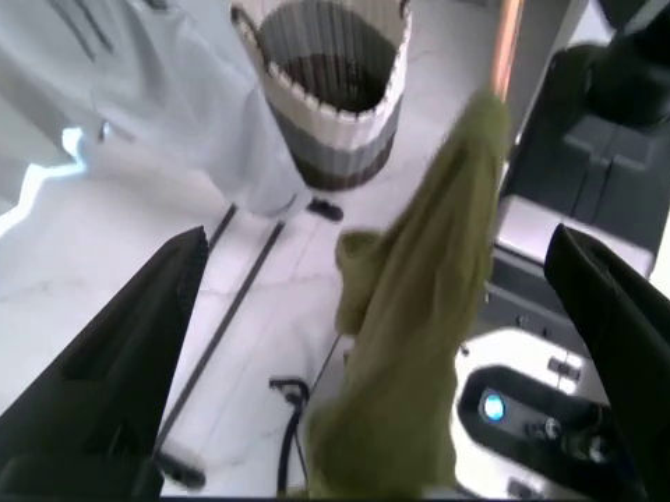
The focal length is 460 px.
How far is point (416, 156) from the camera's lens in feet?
4.243

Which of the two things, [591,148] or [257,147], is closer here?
[591,148]

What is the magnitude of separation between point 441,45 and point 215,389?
1.236 meters

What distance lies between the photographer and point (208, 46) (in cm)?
46.1

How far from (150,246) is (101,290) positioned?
0.169 m

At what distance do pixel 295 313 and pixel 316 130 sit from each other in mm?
464

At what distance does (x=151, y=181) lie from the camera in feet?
4.301

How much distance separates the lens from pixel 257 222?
1239 mm

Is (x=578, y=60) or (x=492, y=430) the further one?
(x=578, y=60)

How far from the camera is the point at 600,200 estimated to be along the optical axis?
410 millimetres

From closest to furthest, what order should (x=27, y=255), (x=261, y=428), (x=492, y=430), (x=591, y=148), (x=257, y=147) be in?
(x=492, y=430) → (x=591, y=148) → (x=257, y=147) → (x=261, y=428) → (x=27, y=255)

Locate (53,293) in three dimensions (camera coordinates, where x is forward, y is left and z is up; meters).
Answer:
(1.197, 0.743, -0.113)

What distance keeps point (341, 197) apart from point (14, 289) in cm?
90.7

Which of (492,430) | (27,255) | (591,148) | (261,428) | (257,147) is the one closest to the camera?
(492,430)

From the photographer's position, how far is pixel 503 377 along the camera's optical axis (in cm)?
37.5

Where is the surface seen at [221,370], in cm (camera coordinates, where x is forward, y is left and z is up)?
(109.3, 27.3, -28.8)

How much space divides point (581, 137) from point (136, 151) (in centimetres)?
124.6

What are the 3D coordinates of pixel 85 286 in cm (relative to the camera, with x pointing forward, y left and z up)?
(120.1, 65.9, -9.5)

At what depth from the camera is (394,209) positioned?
1.231 meters

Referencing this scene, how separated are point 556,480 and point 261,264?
934 mm

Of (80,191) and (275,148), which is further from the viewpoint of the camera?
(80,191)

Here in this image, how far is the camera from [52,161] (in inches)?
51.22

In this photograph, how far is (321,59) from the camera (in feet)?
4.206
